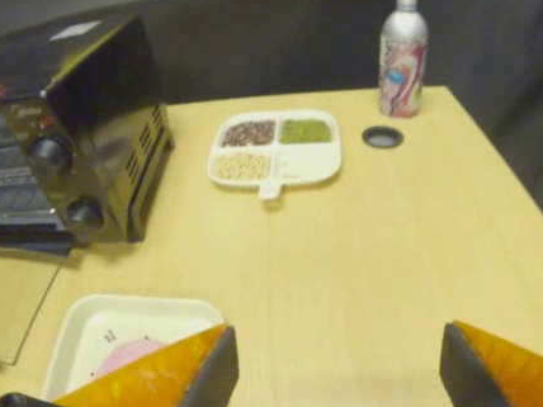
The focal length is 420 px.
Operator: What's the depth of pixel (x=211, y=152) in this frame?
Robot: About 0.503 m
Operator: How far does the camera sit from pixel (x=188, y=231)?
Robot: About 0.422 m
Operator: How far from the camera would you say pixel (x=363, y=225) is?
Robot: About 0.394 m
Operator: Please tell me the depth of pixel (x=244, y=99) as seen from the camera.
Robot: About 0.651 m
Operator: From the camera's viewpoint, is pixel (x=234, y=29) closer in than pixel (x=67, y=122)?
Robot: No
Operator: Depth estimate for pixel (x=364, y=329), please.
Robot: About 0.306 m
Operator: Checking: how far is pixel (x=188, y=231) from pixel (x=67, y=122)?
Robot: About 0.184 m
